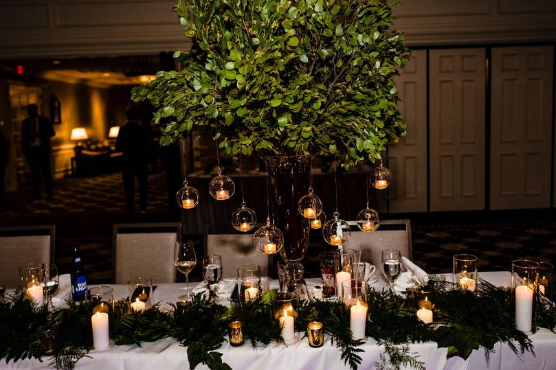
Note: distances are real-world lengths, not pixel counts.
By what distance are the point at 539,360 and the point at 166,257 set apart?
1.90 metres

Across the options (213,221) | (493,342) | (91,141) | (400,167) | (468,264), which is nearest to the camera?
(493,342)

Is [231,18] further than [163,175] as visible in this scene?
No

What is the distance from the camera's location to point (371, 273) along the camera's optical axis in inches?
81.9

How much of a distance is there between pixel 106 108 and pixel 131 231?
13.3 metres

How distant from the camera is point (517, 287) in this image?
5.43ft

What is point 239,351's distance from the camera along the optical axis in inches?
64.4

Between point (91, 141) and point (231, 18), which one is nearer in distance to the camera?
point (231, 18)

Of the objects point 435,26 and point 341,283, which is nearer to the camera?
point 341,283

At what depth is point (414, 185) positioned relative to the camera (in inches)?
270

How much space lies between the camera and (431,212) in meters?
6.89

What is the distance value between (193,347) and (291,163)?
0.74 meters

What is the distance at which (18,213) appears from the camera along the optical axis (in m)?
8.17

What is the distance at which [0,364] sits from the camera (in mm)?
1654

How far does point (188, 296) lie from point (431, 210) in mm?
5315

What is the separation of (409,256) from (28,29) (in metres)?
5.82

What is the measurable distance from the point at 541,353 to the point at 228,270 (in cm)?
157

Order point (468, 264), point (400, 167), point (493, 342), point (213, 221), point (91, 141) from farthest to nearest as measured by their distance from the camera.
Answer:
1. point (91, 141)
2. point (400, 167)
3. point (213, 221)
4. point (468, 264)
5. point (493, 342)

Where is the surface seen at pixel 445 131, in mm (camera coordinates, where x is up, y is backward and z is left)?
(709, -6771, -2219)

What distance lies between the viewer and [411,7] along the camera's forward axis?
642cm

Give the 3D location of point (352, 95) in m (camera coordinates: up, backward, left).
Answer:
(0.31, -1.80, -0.26)

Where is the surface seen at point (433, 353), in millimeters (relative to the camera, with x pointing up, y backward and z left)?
(-526, -1607, -486)

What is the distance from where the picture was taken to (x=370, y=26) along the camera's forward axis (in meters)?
1.83
